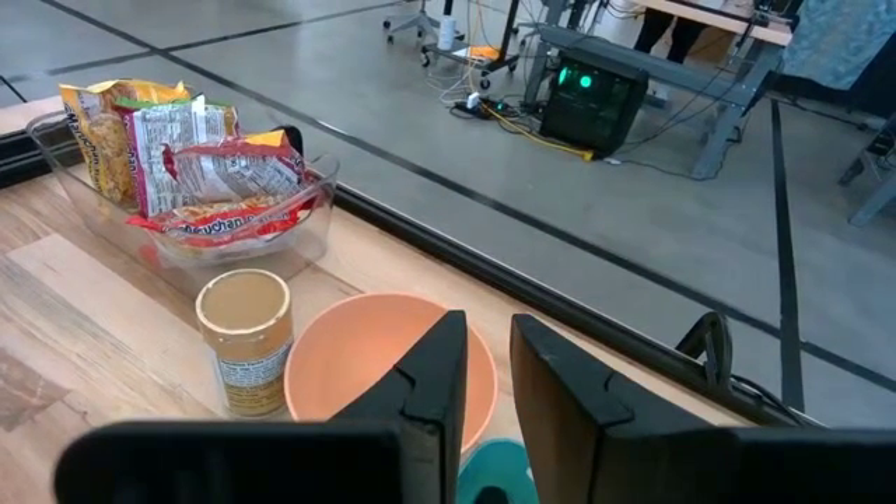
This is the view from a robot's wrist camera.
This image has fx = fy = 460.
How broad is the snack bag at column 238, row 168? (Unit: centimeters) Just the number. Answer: 5.6
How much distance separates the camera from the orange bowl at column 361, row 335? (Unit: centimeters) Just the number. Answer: 37.8
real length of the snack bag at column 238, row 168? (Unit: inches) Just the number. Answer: 4.4
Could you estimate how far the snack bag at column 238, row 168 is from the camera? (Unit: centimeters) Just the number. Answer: 39.8
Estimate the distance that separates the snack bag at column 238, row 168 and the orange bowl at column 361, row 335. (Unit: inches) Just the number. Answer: 7.2
